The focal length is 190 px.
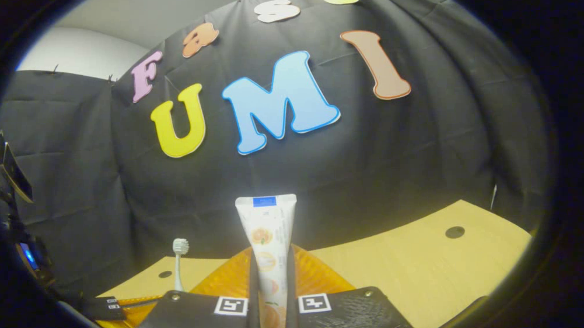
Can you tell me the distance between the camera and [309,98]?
0.550 m

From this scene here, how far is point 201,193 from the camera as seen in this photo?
633mm

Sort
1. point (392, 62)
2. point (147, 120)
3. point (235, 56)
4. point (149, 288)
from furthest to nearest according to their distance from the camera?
point (147, 120)
point (235, 56)
point (392, 62)
point (149, 288)

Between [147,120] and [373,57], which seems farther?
[147,120]

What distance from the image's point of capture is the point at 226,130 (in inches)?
23.98

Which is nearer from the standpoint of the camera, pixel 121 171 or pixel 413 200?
pixel 413 200

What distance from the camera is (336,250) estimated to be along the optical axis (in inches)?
17.79

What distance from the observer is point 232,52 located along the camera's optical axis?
59.0 centimetres

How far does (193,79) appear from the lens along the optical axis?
2.056 ft

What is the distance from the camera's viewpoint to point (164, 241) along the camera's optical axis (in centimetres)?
67.8

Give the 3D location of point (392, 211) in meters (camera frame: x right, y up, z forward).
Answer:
(0.336, -0.170, 0.530)

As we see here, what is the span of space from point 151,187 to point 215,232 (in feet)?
1.320

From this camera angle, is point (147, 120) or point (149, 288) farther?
point (147, 120)

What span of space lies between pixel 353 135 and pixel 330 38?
0.413 m

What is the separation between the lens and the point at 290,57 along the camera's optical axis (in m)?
0.547

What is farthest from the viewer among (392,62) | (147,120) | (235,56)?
(147,120)

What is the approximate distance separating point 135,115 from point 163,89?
236mm

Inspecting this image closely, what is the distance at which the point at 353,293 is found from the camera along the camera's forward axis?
65mm

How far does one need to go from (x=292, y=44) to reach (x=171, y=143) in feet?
2.129

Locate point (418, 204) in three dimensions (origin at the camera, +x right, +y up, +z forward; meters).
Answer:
(0.438, -0.151, 0.515)

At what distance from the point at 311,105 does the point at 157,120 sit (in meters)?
0.665

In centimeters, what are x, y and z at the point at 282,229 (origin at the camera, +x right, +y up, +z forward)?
(-0.6, -5.5, 13.0)

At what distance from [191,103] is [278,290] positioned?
759 mm
